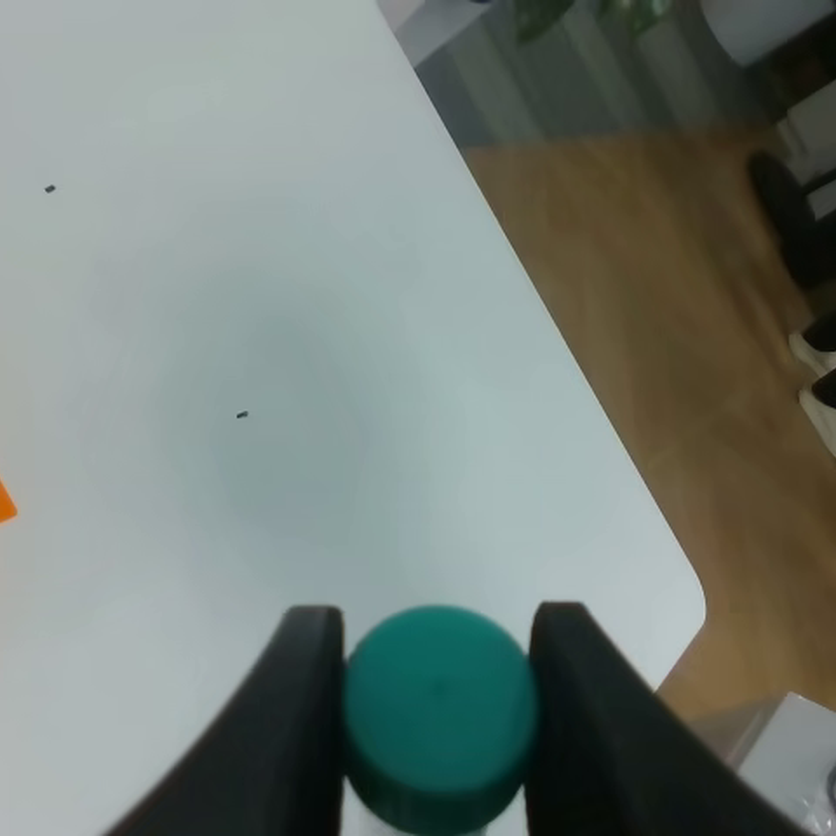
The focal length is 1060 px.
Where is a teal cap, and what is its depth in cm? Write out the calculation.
Position in the image: (441, 706)
Edges: (345, 721), (537, 721)
Size in pixels = 537 - 345 = 192 px
Real size ≈ 1.9 cm
Depth = focal length · real size / size in pixels = 1060 · 1.9 / 192 = 10.5 cm
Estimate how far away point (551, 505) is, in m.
0.620
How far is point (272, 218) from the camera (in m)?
0.552
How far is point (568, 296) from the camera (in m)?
2.310
